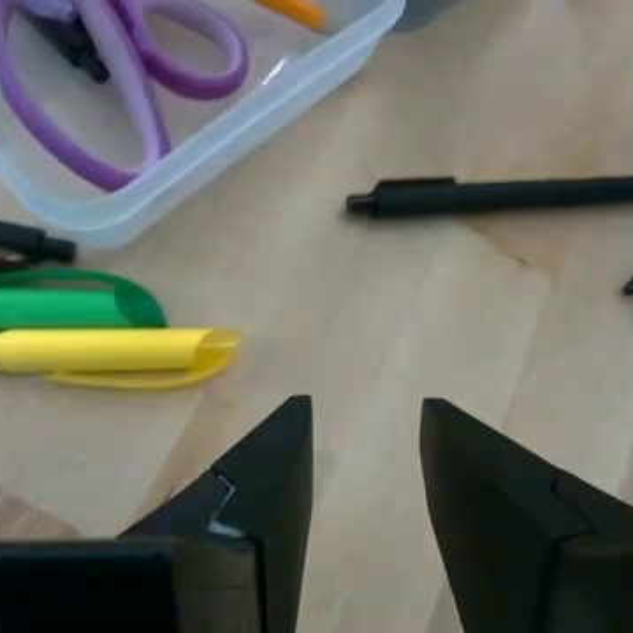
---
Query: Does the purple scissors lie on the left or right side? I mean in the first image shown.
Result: left
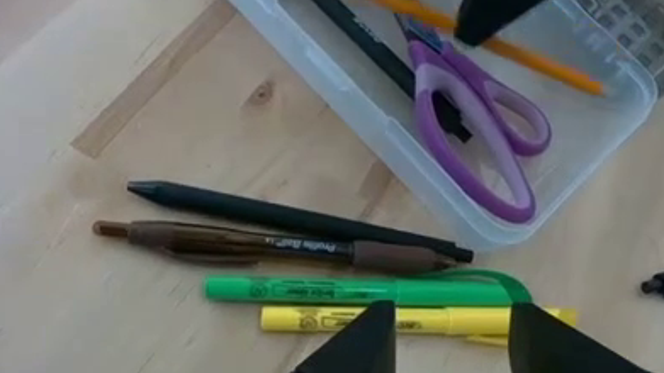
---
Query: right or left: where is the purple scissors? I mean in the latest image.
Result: right
